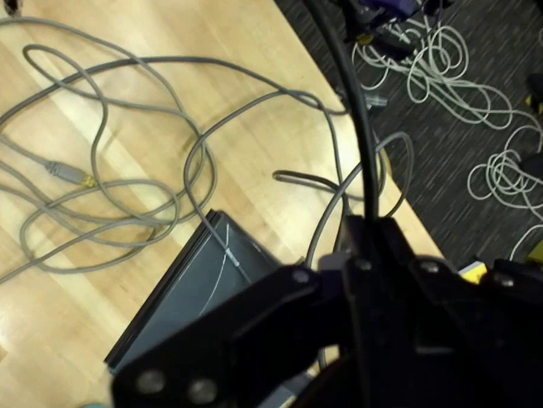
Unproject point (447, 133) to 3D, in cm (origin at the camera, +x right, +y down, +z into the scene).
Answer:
(74.0, -29.7, 179.8)

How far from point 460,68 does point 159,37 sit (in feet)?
5.256

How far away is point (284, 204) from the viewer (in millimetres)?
590

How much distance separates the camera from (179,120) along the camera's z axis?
54.4 cm

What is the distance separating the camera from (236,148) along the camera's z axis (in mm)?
565

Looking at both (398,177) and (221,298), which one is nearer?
(221,298)

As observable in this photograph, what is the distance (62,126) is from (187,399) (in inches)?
19.57

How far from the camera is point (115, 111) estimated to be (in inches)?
20.62

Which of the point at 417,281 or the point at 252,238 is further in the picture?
the point at 252,238

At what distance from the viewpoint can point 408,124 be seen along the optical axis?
5.739 feet

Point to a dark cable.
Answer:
(370, 177)

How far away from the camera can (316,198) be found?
0.601 metres

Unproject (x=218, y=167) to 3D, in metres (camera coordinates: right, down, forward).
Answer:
(-0.067, -0.046, 0.562)

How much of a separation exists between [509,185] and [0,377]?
1.984 m

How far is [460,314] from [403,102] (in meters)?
1.763

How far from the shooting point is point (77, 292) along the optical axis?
0.530 metres

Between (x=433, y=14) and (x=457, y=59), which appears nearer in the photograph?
(x=433, y=14)

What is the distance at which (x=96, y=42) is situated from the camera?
512 millimetres
